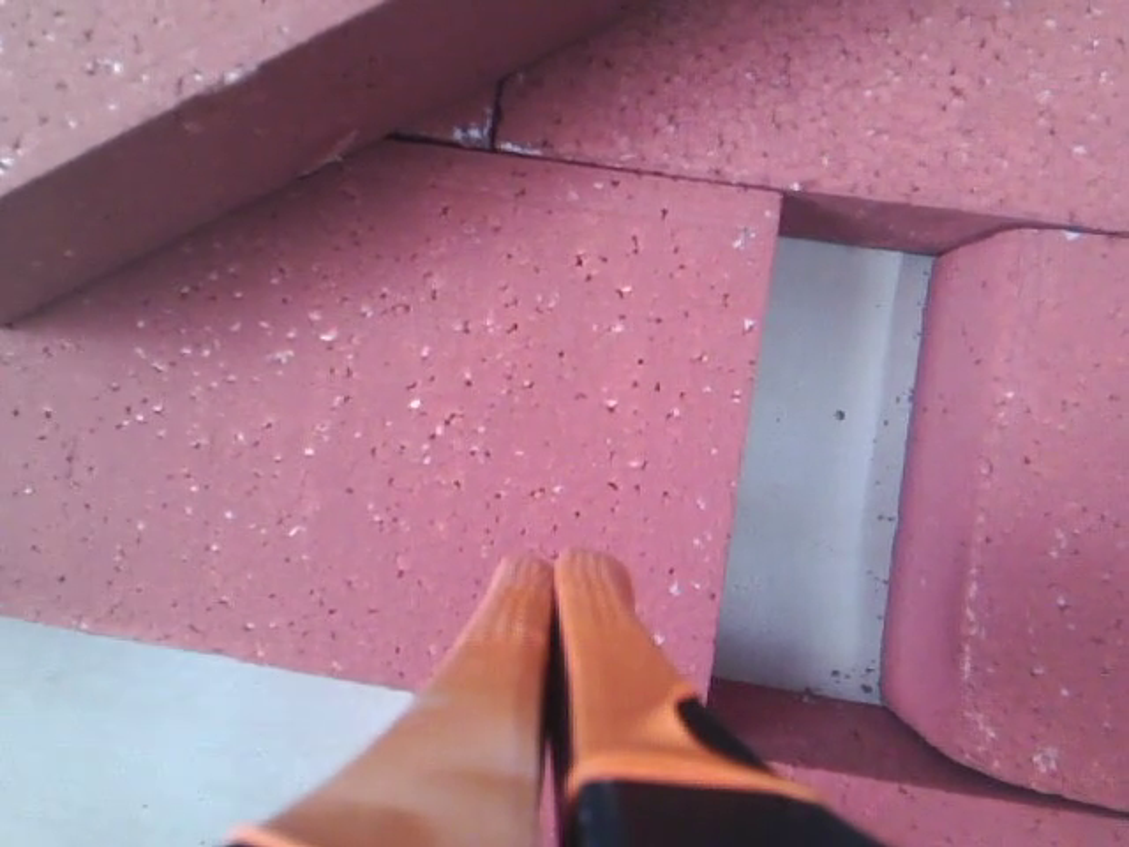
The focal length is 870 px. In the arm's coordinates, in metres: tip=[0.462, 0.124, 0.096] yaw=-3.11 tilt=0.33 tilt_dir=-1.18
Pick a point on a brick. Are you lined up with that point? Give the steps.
Brick: pixel (1006, 648)
Going straight down, the gripper lands at: (591, 521)
Gap right in the picture ≈ 0.086 m
Gap up in the picture ≈ -0.023 m
Picture right, in the arm's axes = (cos(yaw), sin(yaw)) = (cos(-3.11), sin(-3.11)) = (-1.000, -0.032)
Picture up, in the arm's axes = (-sin(yaw), cos(yaw)) = (0.032, -1.000)
Move = gap right · picture right + gap up · picture up = 0.086 · (-1.000, -0.032) + (-0.023) · (0.032, -1.000) = (-0.087, 0.020) m
New position = tip + move = (0.462, 0.124) + (-0.087, 0.020) = (0.375, 0.144) m
Distance to move = √((-0.087)² + 0.020²) = 0.089 m
Lined up (within 0.02 m)? 0.089 ≥ 0.02, so no
